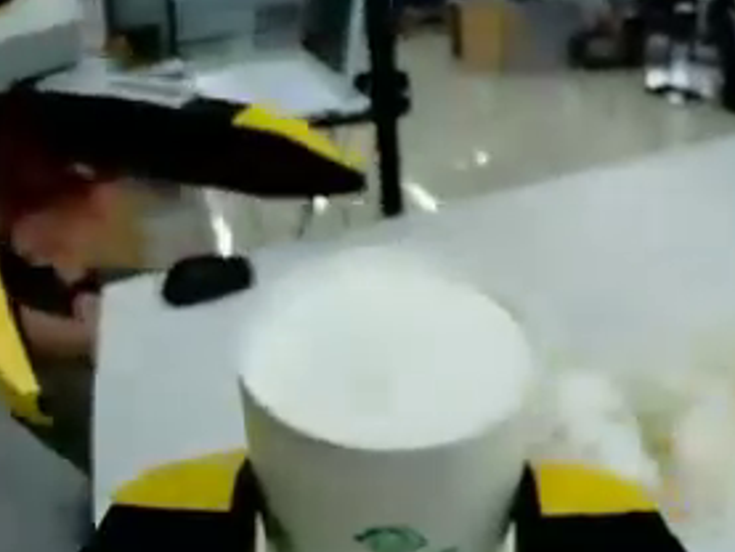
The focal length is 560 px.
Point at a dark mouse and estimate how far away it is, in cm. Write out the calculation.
Position in the image: (205, 277)
Opposite edges: (163, 288), (251, 266)
Size in pixels = √((251 - 163)² + (288 - 266)²) = 91 px
Actual size ≈ 9.5 cm
Distance from the camera = focal length · actual size / size in pixels = 560 · 9.5 / 91 = 58.5 cm
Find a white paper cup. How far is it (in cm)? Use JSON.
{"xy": [388, 375], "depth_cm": 8.4}
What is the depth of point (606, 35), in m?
5.095
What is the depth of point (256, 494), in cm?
9.5
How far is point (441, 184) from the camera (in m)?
3.071
